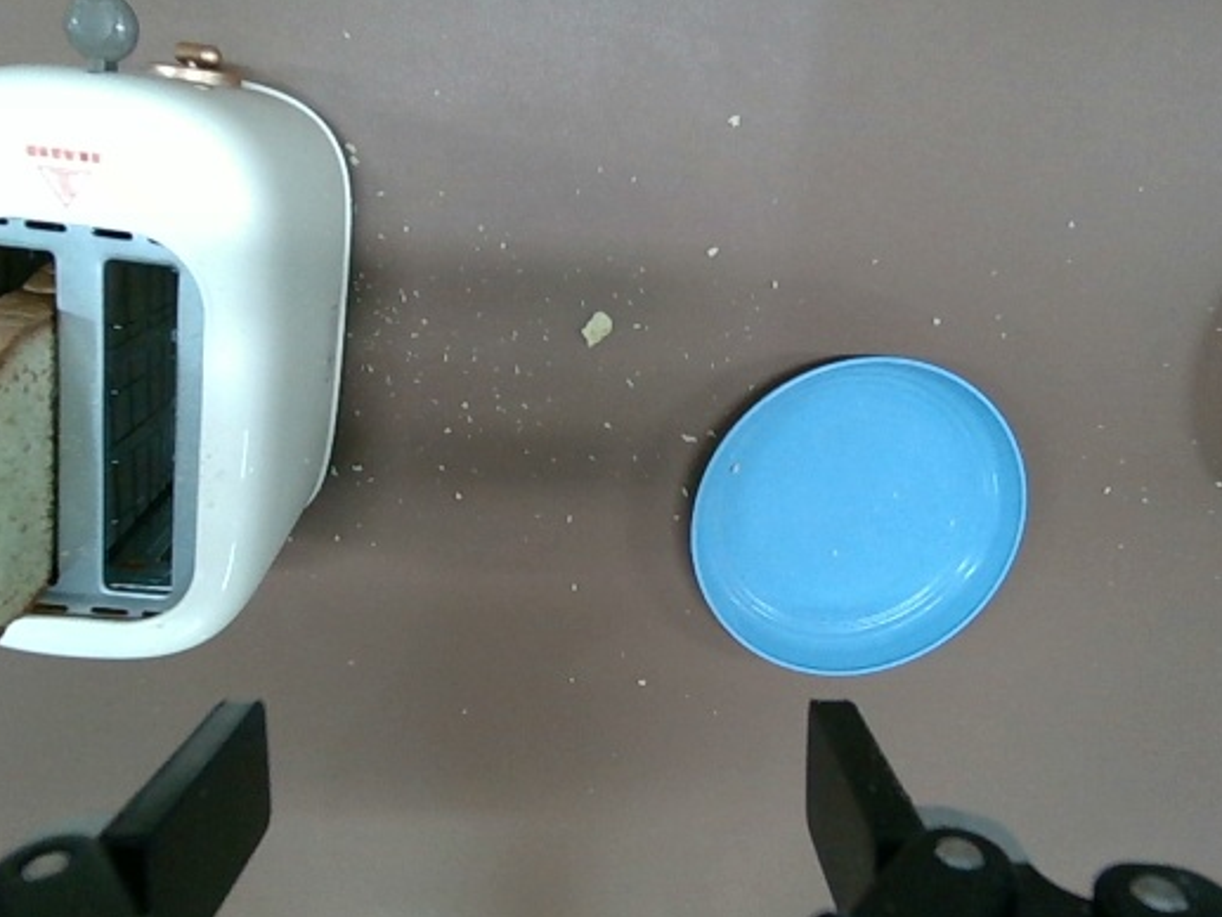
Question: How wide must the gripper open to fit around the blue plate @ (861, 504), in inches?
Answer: Just about 7.7 inches.

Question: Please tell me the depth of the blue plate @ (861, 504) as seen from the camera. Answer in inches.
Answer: Roughly 21.3 inches.

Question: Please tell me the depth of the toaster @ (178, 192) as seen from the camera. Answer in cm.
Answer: The toaster @ (178, 192) sits about 30.9 centimetres away.

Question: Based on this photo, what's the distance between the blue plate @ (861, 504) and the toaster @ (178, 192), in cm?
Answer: Straight line: 40.1 centimetres.

